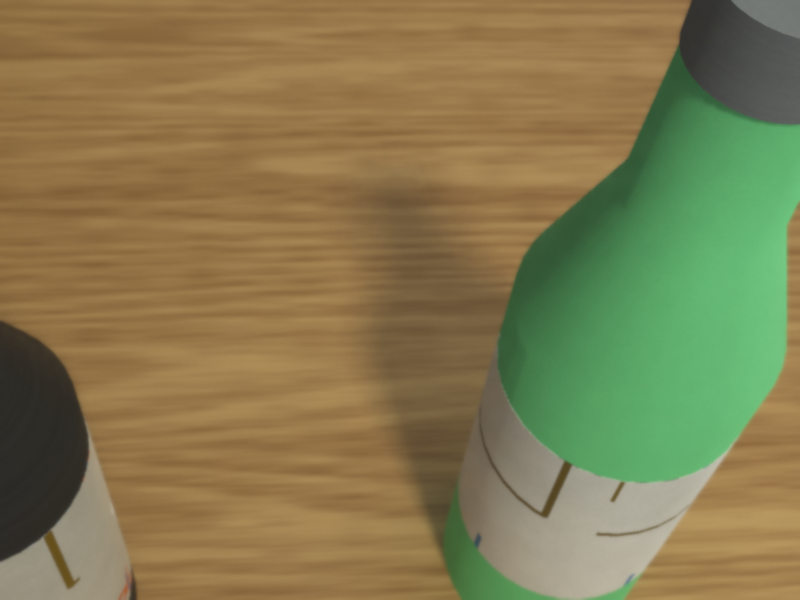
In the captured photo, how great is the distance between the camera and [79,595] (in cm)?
28.8

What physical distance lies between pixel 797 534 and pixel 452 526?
0.12 meters

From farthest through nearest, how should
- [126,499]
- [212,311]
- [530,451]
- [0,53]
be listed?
[0,53]
[212,311]
[126,499]
[530,451]

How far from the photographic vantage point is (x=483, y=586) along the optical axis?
33.3cm

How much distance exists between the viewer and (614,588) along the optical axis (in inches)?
12.40

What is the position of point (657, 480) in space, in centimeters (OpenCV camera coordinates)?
(5.6, 4.0, 25.3)

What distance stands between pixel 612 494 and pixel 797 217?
231 mm

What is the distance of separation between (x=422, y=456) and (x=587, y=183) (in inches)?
5.39

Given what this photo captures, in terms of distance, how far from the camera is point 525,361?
0.24 metres

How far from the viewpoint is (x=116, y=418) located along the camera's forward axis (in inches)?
14.91

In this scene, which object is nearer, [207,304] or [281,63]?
[207,304]

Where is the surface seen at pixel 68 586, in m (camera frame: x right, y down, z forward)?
(-0.080, 0.069, 0.279)

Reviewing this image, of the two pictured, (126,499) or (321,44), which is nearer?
(126,499)

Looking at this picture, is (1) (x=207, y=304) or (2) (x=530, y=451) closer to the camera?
(2) (x=530, y=451)

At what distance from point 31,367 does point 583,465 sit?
0.391 feet

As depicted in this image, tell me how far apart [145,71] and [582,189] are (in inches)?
7.13

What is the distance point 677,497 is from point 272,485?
148mm

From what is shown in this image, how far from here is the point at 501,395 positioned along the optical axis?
26.5cm

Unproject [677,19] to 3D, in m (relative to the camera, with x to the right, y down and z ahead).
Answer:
(0.122, -0.123, 0.507)

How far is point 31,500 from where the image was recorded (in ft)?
0.79

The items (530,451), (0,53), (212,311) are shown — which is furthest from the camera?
(0,53)

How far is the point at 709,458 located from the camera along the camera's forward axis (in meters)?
0.25

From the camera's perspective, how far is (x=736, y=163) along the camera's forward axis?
0.19 meters
